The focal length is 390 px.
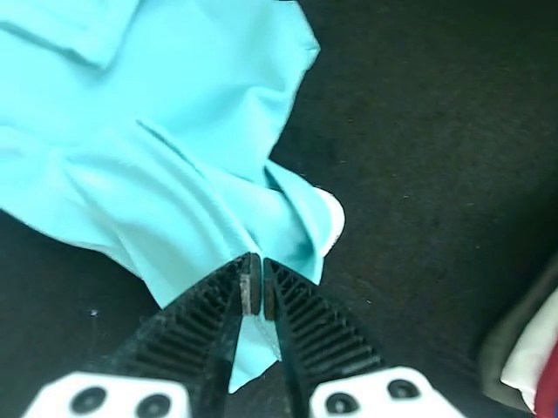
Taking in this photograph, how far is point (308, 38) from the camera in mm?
198

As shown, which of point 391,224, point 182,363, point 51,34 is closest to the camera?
point 182,363

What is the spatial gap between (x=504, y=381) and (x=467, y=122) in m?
0.15

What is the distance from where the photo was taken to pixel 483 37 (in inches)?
8.04

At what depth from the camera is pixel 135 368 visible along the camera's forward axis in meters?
0.08

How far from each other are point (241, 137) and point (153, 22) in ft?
0.24

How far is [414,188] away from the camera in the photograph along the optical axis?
22.2 cm

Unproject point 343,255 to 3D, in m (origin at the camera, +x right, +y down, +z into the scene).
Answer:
(0.040, 0.031, 0.230)

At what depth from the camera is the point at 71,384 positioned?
7.5 centimetres

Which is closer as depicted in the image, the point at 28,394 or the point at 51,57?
the point at 51,57

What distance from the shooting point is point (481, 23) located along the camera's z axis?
203 mm

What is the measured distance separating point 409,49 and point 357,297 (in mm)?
141

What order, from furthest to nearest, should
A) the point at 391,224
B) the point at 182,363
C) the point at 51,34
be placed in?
the point at 391,224 → the point at 51,34 → the point at 182,363

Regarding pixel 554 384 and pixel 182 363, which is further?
pixel 554 384

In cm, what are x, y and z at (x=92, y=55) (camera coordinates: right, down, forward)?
(-8.5, -6.9, 18.6)

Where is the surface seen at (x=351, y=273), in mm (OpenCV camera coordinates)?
(46, 42, 233)

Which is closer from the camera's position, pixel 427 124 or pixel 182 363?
pixel 182 363

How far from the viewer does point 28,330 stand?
0.24 m

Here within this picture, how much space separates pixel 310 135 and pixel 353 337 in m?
0.14

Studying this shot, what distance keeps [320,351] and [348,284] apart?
5.88 inches

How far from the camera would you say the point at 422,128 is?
214 mm

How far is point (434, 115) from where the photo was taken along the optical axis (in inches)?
8.37

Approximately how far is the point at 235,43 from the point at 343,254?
0.13m
